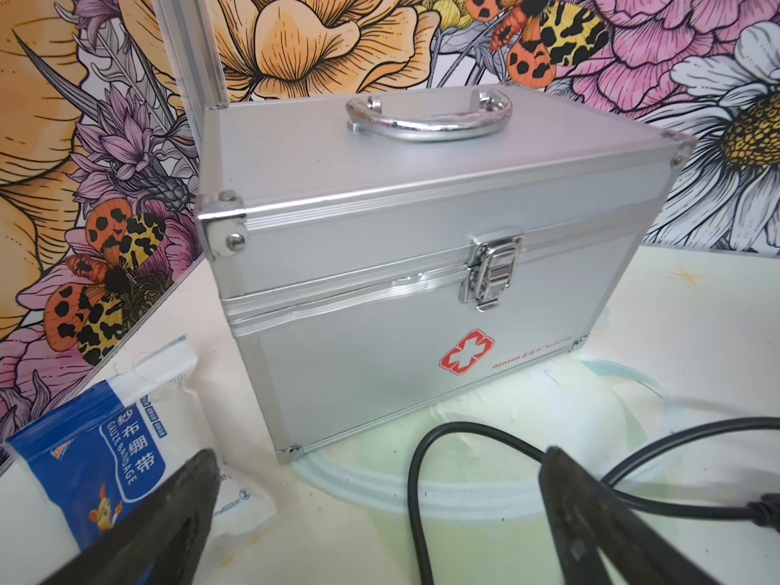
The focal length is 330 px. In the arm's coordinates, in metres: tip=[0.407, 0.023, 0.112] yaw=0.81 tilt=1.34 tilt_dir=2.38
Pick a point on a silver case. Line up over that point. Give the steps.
Silver case: pixel (346, 222)
Spot straight below the gripper: (380, 570)
Gap right in the image ≈ -0.015 m
Gap up in the image ≈ 0.068 m
Image right, in the arm's axes = (cos(yaw), sin(yaw)) = (cos(0.81), sin(0.81)) = (0.689, 0.724)
Image up, in the arm's axes = (-sin(yaw), cos(yaw)) = (-0.724, 0.689)
Move = gap right × image right + gap up × image up = -0.015 × (0.689, 0.724) + 0.068 × (-0.724, 0.689) = (-0.060, 0.036) m
Target = tip + move = (0.407, 0.023) + (-0.060, 0.036) = (0.347, 0.059) m
Length of the move = √((-0.060)² + 0.036²) = 0.070 m
Lined up before moving (within 0.02 m)? 0.070 ≥ 0.02, so no
